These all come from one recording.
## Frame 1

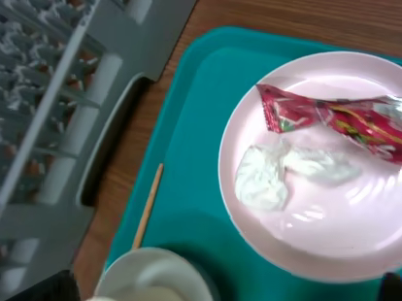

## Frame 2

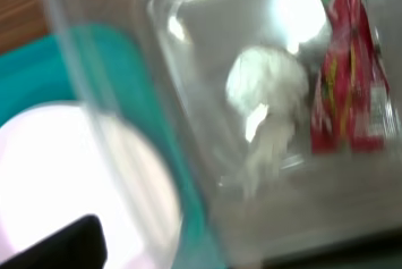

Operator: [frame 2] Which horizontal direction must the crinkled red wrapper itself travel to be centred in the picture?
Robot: Left
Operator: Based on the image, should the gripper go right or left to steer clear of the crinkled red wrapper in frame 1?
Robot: Left
